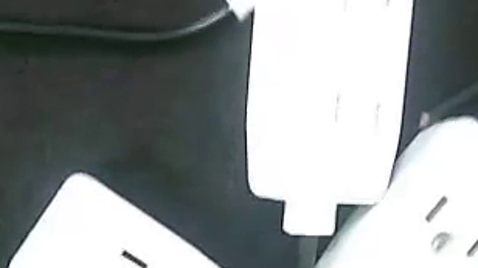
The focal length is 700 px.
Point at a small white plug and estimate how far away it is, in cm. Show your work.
Location: (334, 17)
Edge pixels: (249, 84), (402, 99)
Span in pixels = √((402 - 249)² + (99 - 84)²) = 154 px
Real span ≈ 3.2 cm
Distance = focal length × real span / span in pixels = 700 × 3.2 / 154 = 14.5 cm
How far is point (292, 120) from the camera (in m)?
0.14
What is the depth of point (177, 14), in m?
0.16
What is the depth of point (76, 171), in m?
0.16
